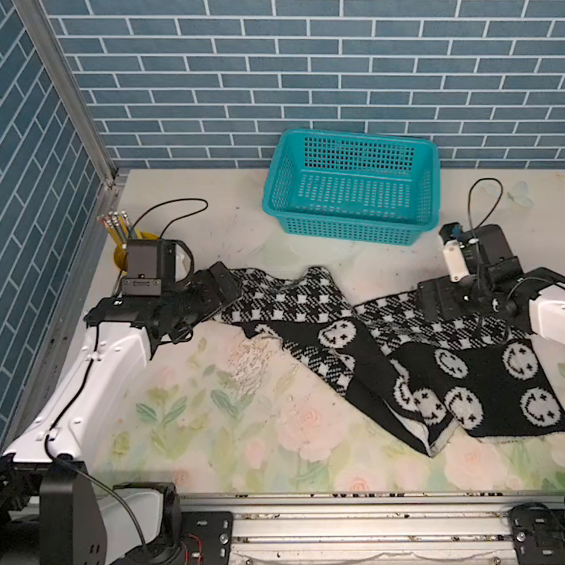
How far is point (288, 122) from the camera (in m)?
1.161
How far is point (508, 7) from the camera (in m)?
0.958
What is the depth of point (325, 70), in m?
1.057
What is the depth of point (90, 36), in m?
0.994
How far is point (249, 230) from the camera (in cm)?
111.6
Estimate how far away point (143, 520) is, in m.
0.609
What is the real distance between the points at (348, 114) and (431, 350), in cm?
54.2
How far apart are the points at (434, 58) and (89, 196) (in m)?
0.826
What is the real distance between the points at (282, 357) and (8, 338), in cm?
47.7
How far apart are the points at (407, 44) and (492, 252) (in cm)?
50.0
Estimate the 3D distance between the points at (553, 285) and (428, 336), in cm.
34.9
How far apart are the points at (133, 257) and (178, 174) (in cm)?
61.2
